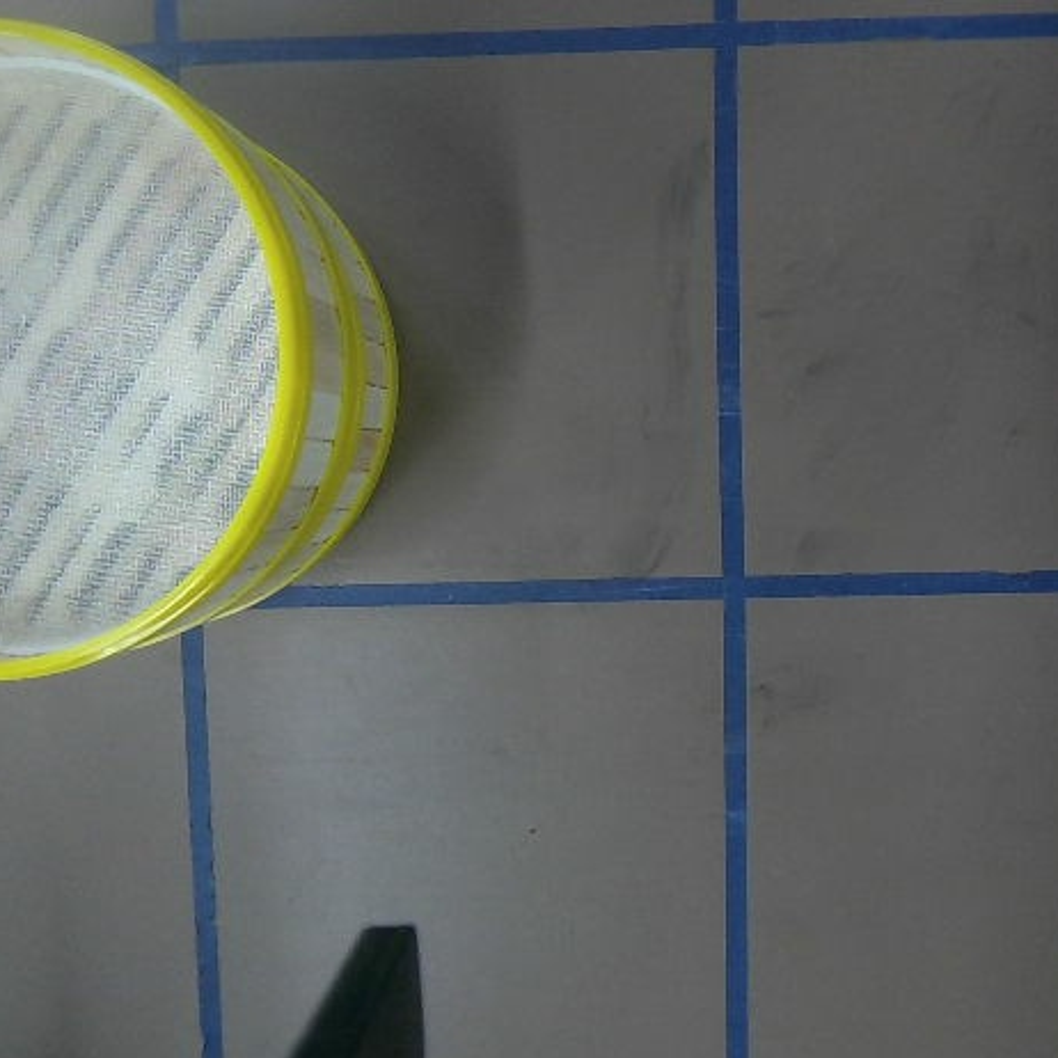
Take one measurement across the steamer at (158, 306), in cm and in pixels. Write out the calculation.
Physical span ≈ 18.4 cm
Endpoints: (158, 74), (158, 642)
Span in the image = 642 - 74 = 568 px
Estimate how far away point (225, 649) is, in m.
0.473
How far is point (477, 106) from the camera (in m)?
0.453
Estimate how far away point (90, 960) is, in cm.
48.6
